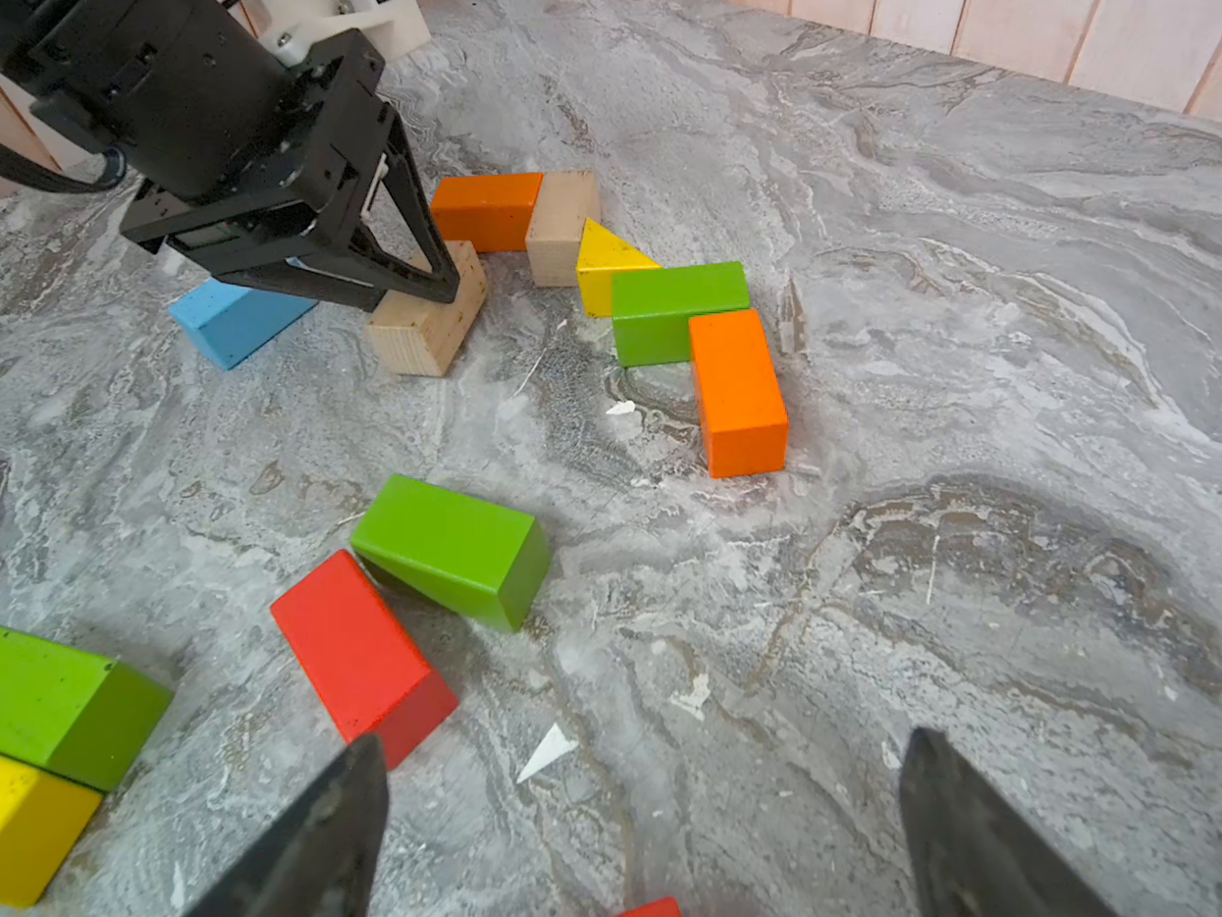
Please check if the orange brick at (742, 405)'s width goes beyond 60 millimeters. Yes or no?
No.

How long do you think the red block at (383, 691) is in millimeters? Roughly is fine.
62 millimeters.

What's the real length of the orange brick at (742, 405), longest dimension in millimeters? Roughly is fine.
64 millimeters.

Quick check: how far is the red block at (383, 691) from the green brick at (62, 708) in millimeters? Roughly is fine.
100 millimeters.

